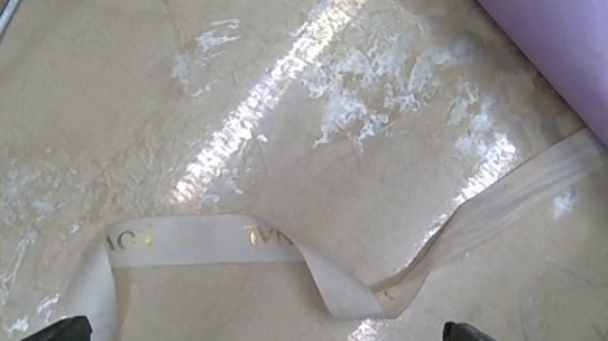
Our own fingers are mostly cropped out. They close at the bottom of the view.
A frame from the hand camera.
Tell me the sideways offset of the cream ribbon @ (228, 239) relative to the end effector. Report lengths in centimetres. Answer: left: 2.7
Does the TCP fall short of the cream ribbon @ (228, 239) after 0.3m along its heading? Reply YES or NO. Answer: NO
